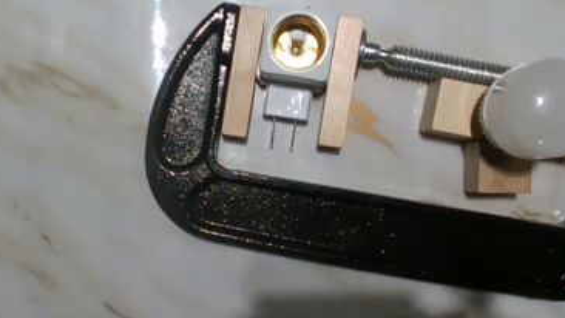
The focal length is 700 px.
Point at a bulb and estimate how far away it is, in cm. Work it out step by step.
Position in the image: (542, 101)
Edge pixels: (541, 60), (541, 158)
Size in the image = 158 - 60 = 98 px
True size: about 4.7 cm
Distance from the camera = focal length * true size / size in the image = 700 * 4.7 / 98 = 33.6 cm
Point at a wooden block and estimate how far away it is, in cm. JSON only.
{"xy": [494, 172], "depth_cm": 39.9}
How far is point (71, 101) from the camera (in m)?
0.42
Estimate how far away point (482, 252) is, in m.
0.41
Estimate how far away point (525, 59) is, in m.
0.42
